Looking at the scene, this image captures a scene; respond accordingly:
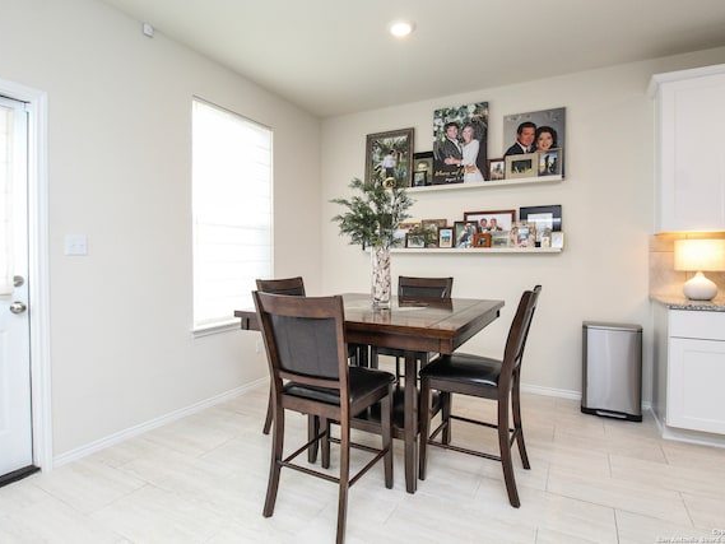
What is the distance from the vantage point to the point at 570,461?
2363 millimetres

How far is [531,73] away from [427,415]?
2958mm

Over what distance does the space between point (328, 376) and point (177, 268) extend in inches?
72.1

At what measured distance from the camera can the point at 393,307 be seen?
242 cm

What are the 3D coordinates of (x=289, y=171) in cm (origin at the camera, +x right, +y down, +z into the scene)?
(-74, -102, 414)

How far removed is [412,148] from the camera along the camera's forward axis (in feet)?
13.4

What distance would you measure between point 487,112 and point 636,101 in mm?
1138

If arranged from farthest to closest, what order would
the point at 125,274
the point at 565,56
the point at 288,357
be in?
the point at 565,56
the point at 125,274
the point at 288,357

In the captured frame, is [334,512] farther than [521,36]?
No

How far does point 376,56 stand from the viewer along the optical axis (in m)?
3.17

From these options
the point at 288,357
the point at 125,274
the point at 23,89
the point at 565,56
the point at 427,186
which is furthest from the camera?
the point at 427,186

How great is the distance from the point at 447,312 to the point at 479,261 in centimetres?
179

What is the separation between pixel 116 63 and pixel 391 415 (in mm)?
2718

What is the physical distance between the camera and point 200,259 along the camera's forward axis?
3215 millimetres

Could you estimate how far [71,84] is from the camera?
2.35 metres

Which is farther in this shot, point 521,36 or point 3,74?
point 521,36

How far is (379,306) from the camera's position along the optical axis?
2.43m

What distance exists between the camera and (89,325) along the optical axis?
2.44 m

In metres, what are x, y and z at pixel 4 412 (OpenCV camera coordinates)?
(-1.89, 0.74, 2.14)

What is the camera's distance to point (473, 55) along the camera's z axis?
3.15 meters

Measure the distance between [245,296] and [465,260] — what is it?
6.79 ft

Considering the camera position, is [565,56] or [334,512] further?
[565,56]

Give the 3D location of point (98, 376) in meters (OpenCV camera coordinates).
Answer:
(-1.62, 0.64, 2.49)
